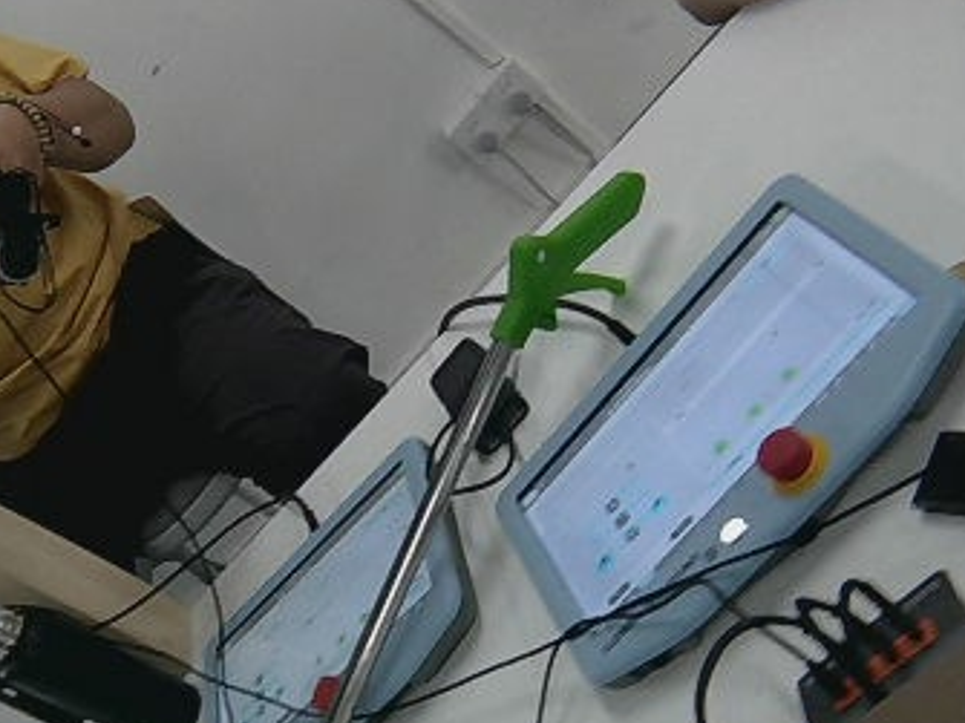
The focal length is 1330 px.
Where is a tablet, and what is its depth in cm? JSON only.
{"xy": [816, 332], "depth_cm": 77.6}
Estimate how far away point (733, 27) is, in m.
1.061
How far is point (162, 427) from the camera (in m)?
1.549
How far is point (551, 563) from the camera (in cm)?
87.6
